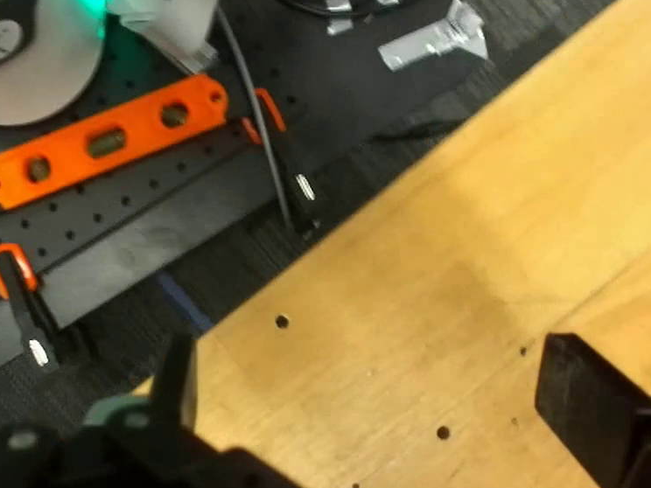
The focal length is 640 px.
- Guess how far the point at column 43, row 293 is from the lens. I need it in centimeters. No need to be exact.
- 48 centimeters
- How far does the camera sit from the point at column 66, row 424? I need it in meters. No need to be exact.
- 1.21 meters
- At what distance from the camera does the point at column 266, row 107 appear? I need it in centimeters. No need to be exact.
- 50 centimeters
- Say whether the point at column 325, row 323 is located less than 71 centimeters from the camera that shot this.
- Yes
